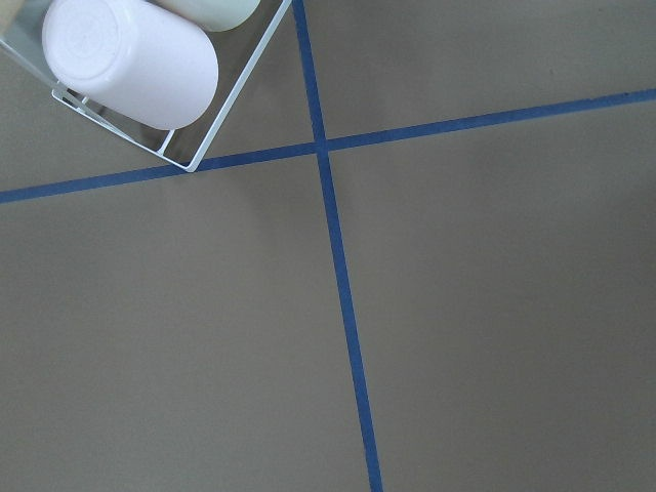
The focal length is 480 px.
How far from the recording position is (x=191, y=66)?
0.289 meters

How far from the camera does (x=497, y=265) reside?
39.9 cm

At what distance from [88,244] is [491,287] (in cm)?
33.9

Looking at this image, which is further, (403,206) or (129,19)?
(403,206)

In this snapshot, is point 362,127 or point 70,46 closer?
point 70,46

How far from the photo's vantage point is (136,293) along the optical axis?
397mm

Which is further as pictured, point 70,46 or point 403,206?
point 403,206

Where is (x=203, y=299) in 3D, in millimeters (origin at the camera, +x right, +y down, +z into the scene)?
(-104, 43, 397)

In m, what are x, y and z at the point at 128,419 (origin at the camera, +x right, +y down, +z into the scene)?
(-0.164, 0.140, 0.391)

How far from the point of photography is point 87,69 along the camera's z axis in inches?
9.68

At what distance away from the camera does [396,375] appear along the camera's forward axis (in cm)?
39.3

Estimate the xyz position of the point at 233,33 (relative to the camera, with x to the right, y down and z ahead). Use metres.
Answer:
(-0.082, -0.185, 0.410)

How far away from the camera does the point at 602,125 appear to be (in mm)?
407

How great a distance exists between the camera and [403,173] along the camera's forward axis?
1.325ft

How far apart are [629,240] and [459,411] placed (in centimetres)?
20.3

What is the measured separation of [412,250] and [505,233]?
0.262 feet

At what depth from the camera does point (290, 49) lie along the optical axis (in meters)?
0.410

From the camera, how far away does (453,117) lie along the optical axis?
40.7cm

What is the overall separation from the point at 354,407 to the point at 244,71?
0.969 feet

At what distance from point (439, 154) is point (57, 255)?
33.2cm

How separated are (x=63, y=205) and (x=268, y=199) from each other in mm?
173
